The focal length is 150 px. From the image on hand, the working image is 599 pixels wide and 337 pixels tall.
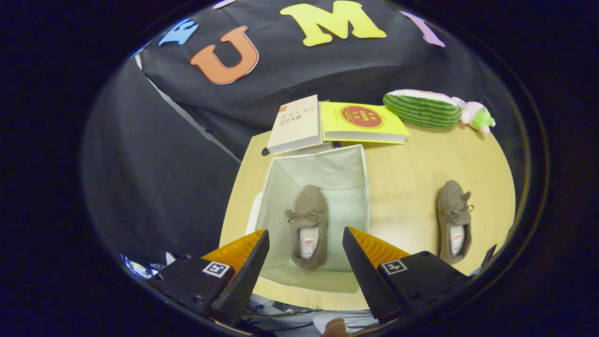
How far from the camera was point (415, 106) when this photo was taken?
314 mm

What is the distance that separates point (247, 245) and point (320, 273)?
246 mm

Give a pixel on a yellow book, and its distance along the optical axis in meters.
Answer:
[362,122], 0.382 meters

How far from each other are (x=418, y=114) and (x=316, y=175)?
384 millimetres

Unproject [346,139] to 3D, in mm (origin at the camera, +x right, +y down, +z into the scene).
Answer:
(112, -93, 382)

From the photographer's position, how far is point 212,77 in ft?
1.52

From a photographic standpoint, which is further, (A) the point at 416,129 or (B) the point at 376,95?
(B) the point at 376,95

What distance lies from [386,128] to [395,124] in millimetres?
56

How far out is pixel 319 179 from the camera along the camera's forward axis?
1.158 ft

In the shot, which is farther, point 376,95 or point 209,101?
point 209,101

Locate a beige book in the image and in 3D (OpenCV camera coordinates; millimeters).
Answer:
[295,124], at (-26, -160, 442)

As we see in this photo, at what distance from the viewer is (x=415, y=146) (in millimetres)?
361

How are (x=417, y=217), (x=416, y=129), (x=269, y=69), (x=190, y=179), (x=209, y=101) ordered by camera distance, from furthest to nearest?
(x=190, y=179)
(x=209, y=101)
(x=269, y=69)
(x=416, y=129)
(x=417, y=217)

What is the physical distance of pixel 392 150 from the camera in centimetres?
38.8

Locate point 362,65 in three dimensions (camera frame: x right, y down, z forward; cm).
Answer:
(22.8, -46.9, 40.7)

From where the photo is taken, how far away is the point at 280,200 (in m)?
0.31

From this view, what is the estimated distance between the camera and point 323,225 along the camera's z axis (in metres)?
0.32

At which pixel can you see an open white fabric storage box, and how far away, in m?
[280,186], 0.314 m

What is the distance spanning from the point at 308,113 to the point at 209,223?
0.89 m

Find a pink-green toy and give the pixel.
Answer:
[478,114]

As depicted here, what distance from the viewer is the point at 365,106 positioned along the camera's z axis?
446mm

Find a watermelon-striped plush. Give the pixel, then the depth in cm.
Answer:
(420, 108), 30.4 cm
